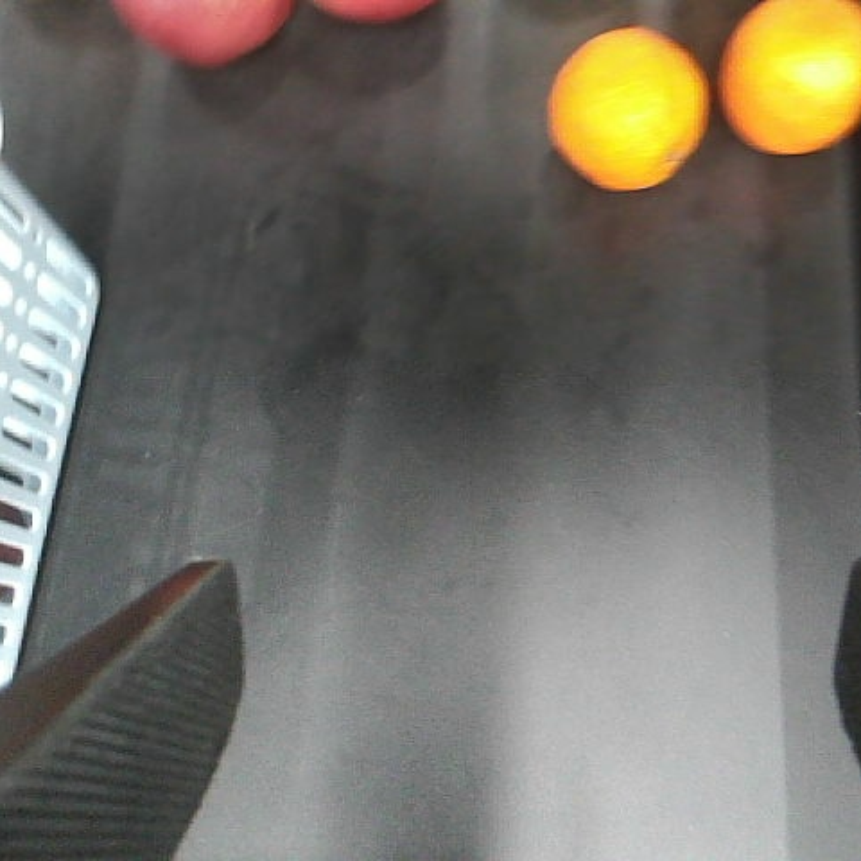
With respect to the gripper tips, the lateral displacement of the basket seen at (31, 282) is 21.7 cm to the left.
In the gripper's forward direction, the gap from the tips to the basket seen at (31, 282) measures 27.9 cm.
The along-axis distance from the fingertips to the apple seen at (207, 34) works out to 39.9 cm.
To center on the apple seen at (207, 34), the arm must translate left.
